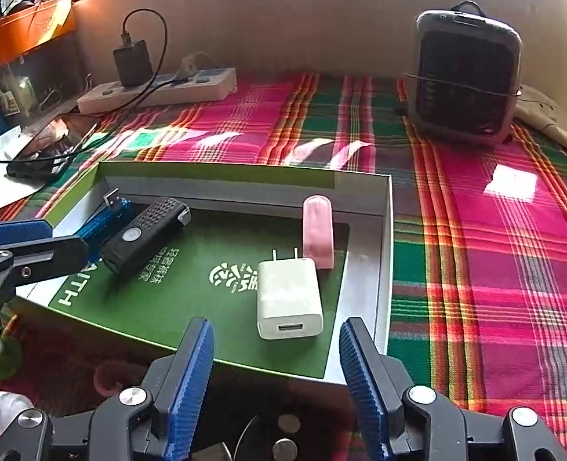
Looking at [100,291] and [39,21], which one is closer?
[100,291]

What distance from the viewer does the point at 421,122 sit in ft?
1.129

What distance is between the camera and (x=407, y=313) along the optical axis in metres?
0.192

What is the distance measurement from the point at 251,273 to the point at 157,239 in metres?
0.067

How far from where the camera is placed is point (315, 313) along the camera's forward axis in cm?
17.1

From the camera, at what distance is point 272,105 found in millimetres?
426

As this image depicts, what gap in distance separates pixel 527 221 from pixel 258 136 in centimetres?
26.9

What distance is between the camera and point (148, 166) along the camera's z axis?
271 mm

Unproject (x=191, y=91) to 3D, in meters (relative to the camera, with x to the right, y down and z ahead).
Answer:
(-0.124, -0.189, 0.448)

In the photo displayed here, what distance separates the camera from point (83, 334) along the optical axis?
6.58 inches

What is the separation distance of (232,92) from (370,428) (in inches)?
18.64

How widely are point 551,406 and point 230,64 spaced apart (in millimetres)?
600

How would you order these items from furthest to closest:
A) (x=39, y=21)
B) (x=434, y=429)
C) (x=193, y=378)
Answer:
(x=39, y=21) → (x=193, y=378) → (x=434, y=429)

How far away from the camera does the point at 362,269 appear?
21.6 cm

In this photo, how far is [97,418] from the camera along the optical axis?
6.4cm

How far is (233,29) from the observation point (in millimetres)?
505

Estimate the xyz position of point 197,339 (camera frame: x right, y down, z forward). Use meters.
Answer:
(-0.026, 0.032, 0.101)

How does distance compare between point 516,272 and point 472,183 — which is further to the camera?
point 472,183

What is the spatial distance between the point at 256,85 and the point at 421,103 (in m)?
0.251

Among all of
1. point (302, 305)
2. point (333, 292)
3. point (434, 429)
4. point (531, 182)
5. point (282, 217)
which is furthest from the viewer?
point (531, 182)

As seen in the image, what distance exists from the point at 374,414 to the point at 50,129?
1.624ft

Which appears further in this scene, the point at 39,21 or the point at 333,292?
the point at 39,21

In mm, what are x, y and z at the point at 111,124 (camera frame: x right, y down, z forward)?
(-238, -148, 441)
